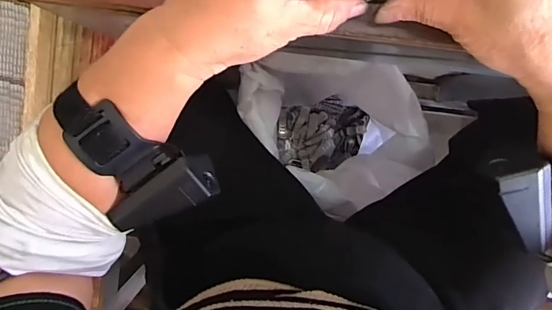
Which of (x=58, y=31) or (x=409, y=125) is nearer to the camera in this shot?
(x=58, y=31)

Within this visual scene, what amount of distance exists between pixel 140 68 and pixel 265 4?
73mm

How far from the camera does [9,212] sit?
0.804 feet

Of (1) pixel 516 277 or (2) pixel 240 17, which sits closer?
(2) pixel 240 17

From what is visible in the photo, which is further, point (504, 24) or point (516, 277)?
point (516, 277)

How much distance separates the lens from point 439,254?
470 millimetres

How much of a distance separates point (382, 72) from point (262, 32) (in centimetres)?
43.8

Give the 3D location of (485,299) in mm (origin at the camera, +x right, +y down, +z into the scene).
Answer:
(218, 151, 434)

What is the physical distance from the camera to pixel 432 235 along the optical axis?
0.483m

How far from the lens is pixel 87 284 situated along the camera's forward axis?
31.0cm

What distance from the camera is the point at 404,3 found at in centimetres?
24.0

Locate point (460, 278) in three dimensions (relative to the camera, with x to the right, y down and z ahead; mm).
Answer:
(199, 133, 448)

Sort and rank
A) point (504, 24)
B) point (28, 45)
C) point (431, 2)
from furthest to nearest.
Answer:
point (28, 45) → point (431, 2) → point (504, 24)

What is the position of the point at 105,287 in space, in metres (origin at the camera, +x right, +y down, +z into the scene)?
(-0.220, 0.172, 0.536)

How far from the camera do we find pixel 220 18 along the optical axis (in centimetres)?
21.3

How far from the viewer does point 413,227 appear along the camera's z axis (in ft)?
1.644

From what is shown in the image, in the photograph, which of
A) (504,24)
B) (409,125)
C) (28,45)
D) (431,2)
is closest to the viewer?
(504,24)

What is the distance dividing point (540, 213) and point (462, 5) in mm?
131

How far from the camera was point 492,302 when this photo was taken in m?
0.431

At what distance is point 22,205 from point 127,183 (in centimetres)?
6.0

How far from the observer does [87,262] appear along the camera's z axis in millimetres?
276

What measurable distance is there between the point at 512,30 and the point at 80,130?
0.768 ft

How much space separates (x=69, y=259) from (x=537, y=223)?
291 millimetres
